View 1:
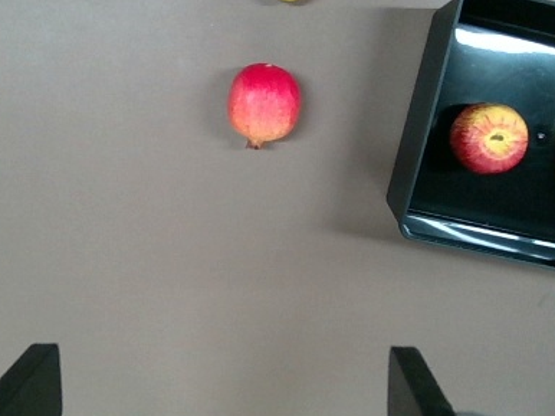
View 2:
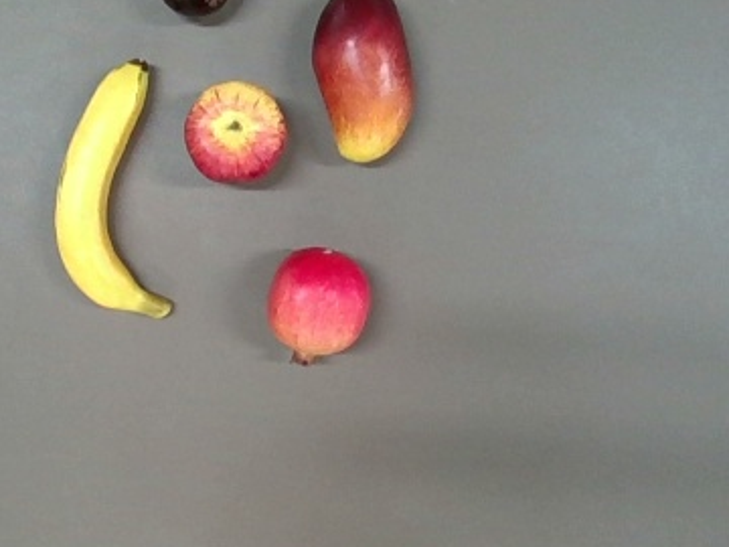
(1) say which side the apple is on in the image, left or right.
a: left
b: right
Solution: a: left
